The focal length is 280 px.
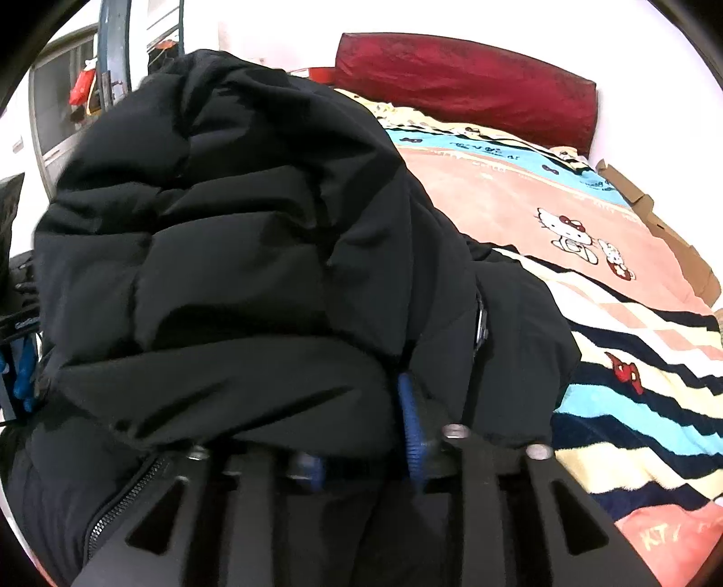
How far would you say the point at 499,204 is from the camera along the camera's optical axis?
53.4cm

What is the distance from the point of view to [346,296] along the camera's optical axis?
92 millimetres

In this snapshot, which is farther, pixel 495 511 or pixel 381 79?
pixel 381 79

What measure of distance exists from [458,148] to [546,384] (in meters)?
0.95

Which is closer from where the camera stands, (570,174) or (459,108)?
(570,174)

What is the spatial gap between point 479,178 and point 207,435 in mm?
774

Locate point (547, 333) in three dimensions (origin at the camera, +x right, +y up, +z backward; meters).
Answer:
(0.133, -0.019, -0.175)

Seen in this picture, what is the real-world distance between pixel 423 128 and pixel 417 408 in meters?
1.27

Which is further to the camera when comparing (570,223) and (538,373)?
(570,223)

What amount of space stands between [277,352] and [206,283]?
28 mm

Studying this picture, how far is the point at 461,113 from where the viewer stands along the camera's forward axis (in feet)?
3.70

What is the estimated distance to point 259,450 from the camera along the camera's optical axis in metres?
0.06

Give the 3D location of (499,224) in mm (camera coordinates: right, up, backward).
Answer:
(248, 158, -468)

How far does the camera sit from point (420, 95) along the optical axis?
1.13 metres

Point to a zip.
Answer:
(122,501)

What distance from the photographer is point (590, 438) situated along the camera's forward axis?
160 mm

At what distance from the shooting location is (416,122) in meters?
1.08

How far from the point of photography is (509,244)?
40.2 centimetres
